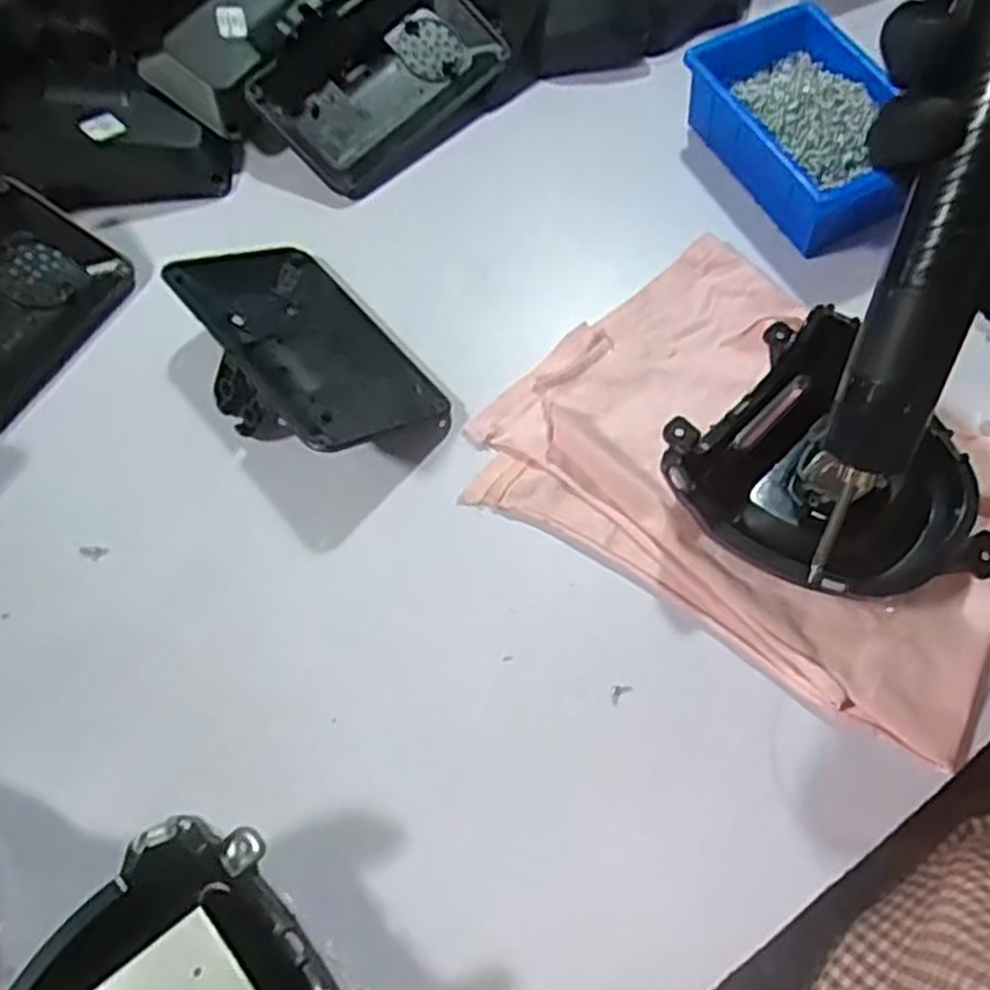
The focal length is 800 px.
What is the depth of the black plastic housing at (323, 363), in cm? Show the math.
Opposite edges: (217, 255), (405, 456)
Physical span ~ 15.1 cm
Span in pixels = sqrt((405 - 217)**2 + (456 - 255)**2) = 275 px
Distance = focal length * physical span / span in pixels = 800 * 15.1 / 275 = 43.9 cm
